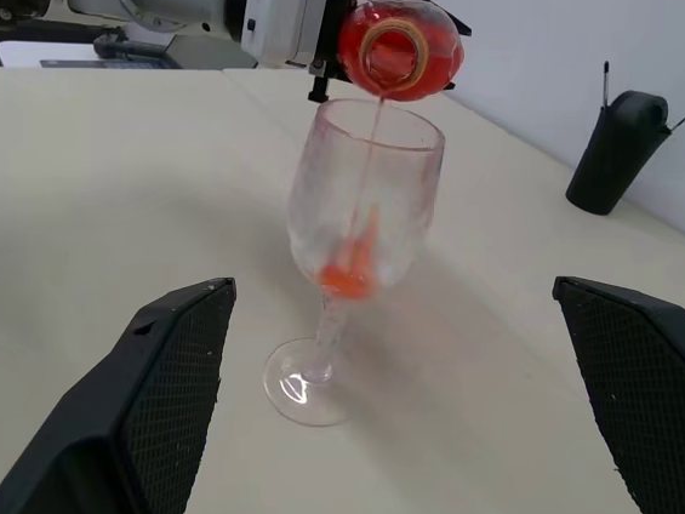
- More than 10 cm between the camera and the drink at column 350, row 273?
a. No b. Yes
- b
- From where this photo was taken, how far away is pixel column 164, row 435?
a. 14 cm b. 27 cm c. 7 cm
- c
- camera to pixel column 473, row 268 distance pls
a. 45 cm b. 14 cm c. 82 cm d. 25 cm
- a
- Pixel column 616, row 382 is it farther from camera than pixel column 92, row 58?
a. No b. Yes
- a
